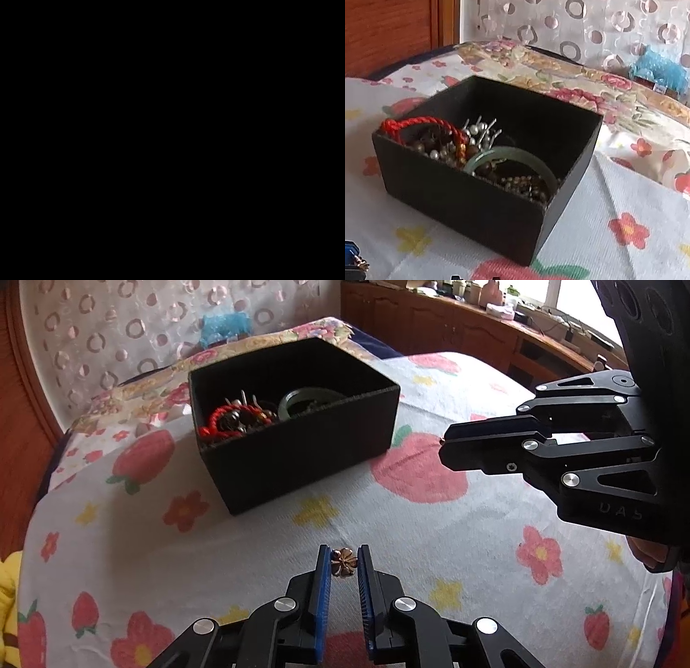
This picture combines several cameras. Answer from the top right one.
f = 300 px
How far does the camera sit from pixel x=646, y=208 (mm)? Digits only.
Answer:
235
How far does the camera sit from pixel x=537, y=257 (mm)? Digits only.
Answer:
181
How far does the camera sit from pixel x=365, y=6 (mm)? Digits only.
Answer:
894
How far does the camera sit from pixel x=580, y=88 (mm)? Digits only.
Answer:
1173
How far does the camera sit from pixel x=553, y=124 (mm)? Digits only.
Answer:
253
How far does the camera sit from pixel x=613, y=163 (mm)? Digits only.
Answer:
280
